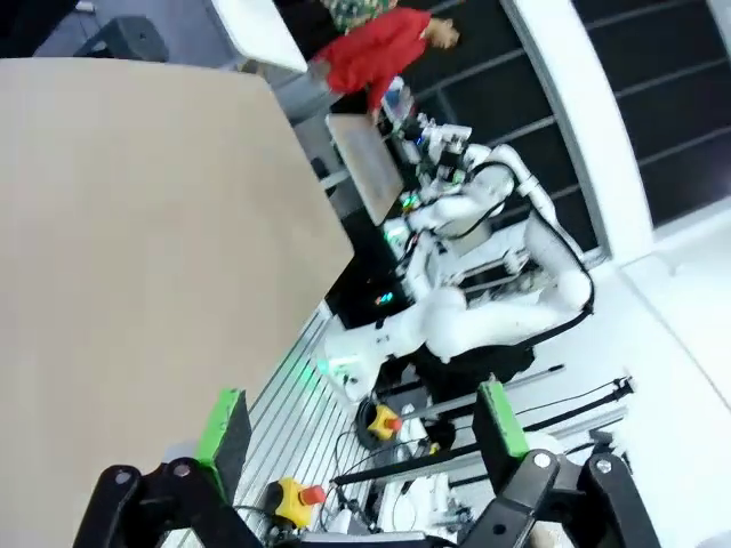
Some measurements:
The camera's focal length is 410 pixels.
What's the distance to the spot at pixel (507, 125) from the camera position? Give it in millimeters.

4344 millimeters from the camera.

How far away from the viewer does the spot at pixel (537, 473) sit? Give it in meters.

About 0.096 meters from the camera.

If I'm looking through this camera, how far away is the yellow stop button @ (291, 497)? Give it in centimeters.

About 69.1 centimeters.

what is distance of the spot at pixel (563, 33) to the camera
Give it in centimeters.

Looks like 352.7 centimeters.

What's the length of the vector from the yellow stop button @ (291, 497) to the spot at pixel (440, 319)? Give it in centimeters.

approx 54.5 centimeters

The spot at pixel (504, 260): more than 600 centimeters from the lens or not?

nope

